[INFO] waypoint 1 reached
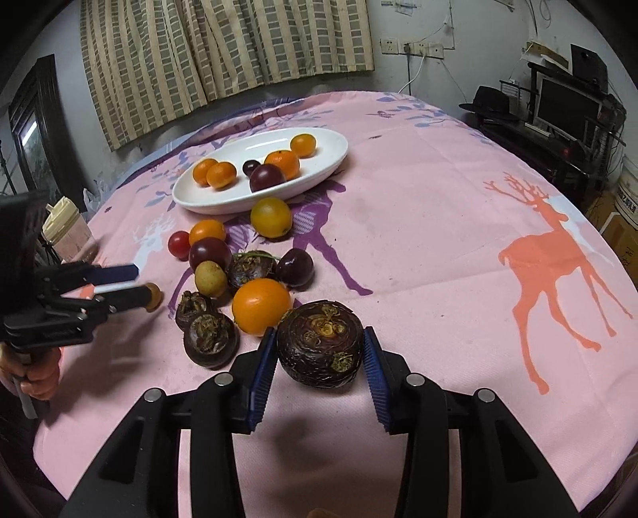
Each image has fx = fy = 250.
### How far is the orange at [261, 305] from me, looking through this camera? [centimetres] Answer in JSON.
{"value_cm": 14.3}

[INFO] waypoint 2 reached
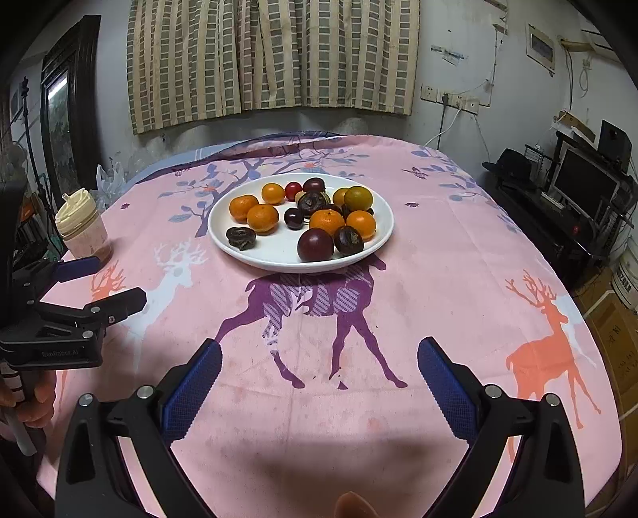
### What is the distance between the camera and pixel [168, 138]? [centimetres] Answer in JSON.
{"value_cm": 101.2}

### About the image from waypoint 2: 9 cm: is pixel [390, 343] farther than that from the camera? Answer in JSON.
{"value": true}

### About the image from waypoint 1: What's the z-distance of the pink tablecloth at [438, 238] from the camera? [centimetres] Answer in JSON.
{"value_cm": 19.2}

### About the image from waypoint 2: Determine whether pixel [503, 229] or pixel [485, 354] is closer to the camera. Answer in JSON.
{"value": "pixel [485, 354]"}

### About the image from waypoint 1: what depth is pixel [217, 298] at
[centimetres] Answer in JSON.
{"value_cm": 18.7}

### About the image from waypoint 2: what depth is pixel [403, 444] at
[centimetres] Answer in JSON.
{"value_cm": 14.2}

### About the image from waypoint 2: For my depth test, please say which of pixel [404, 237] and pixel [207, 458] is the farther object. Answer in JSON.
{"value": "pixel [404, 237]"}

